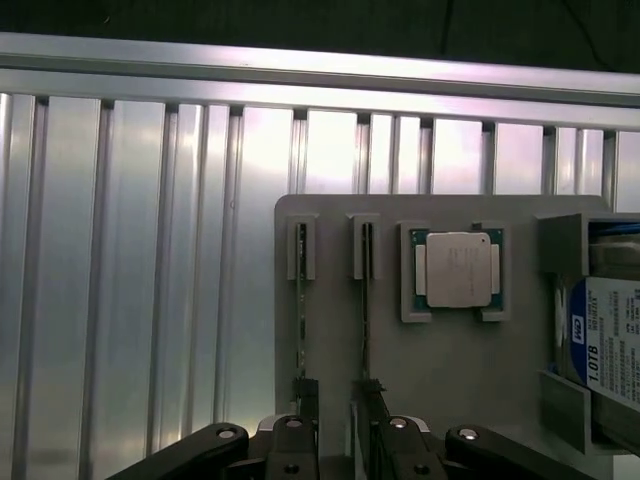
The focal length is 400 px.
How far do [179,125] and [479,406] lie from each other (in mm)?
252

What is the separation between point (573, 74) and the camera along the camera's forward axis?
0.251m

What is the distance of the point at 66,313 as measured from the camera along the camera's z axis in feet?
0.779

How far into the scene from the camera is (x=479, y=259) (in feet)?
0.737

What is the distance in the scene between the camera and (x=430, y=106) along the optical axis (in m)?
0.248

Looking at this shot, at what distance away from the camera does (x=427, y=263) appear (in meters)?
0.224

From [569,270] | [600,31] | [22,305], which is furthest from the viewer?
[600,31]

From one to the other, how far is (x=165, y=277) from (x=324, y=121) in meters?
0.138

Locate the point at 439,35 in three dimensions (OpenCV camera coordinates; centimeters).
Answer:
(34.4, -59.8, 111.6)

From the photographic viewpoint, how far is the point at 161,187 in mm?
243

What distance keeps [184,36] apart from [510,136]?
3.588 feet

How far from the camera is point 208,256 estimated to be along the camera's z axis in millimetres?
242

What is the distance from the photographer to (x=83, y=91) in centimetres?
24.1

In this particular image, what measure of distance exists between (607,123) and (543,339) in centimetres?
14.6

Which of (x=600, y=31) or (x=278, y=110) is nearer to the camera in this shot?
(x=278, y=110)

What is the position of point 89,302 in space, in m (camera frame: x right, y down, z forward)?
(-0.140, 0.035, 0.239)

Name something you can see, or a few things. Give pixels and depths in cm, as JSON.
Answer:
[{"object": "drive", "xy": [611, 345], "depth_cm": 19.0}, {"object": "CPU", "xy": [458, 269], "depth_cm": 22.4}]

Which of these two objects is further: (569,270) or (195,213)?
(195,213)
